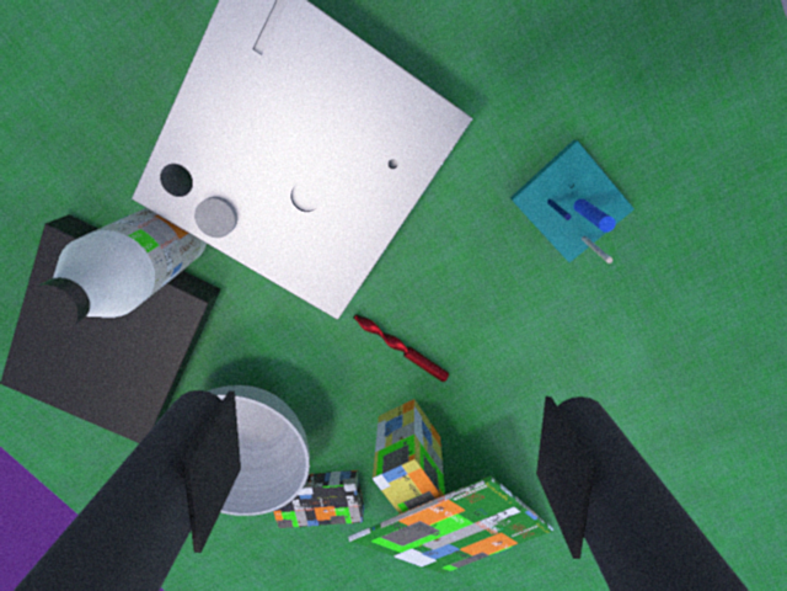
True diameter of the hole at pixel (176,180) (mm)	25 mm
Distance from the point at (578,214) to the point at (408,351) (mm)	195 mm
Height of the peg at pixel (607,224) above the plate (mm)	63 mm
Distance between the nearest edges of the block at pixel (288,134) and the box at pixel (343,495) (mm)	210 mm
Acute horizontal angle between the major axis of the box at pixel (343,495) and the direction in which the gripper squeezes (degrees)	8 deg
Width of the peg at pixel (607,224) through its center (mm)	12 mm
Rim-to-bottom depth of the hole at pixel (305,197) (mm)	6 mm
